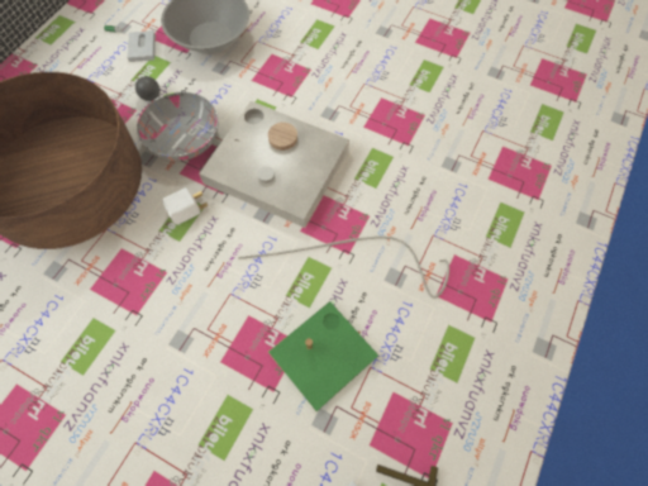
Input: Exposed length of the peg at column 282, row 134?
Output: 1.1 centimetres
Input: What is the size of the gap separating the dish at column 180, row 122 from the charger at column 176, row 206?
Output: 5.5 centimetres
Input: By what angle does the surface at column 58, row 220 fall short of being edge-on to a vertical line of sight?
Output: 1°
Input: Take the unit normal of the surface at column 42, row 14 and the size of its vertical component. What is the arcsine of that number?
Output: 1°
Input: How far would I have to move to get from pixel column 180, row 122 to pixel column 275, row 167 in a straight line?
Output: 20.8 centimetres
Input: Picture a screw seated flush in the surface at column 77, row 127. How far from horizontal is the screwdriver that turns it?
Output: 90°
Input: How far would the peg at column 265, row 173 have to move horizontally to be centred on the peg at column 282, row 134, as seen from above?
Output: 7.7 centimetres
